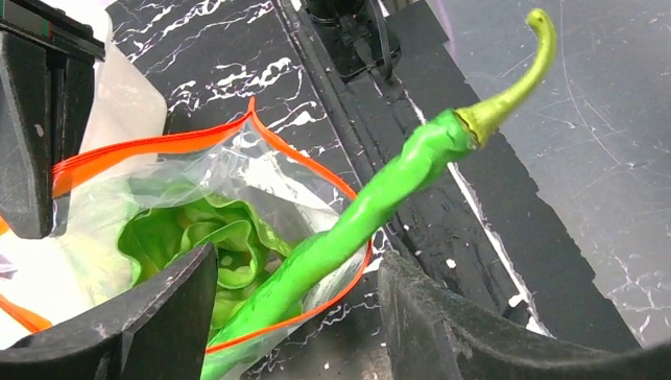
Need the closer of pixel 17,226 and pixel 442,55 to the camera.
pixel 17,226
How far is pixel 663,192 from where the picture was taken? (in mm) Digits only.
372
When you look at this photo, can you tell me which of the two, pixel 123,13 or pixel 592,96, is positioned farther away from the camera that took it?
pixel 123,13
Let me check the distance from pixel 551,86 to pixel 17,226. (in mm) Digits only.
426
